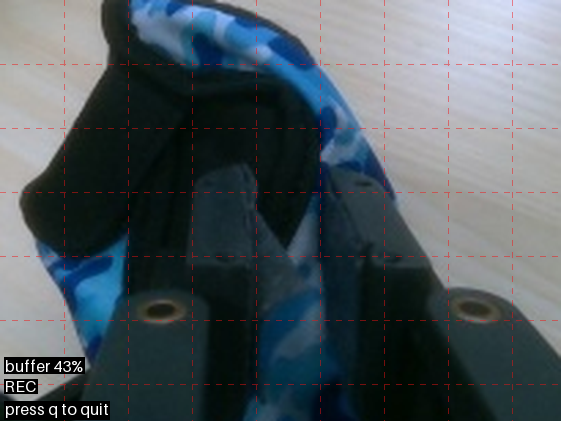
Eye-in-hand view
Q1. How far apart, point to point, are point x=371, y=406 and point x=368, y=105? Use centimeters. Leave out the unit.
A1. 16.5

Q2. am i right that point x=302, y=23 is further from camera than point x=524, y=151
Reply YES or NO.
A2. YES

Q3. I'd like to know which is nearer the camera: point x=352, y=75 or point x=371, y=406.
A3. point x=371, y=406

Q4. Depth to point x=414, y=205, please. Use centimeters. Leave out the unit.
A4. 20.5

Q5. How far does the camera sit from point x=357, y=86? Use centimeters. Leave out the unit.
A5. 23.5

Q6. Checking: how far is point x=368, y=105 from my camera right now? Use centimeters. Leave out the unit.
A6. 22.9

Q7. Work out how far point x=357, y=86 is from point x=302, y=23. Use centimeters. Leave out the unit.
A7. 4.3

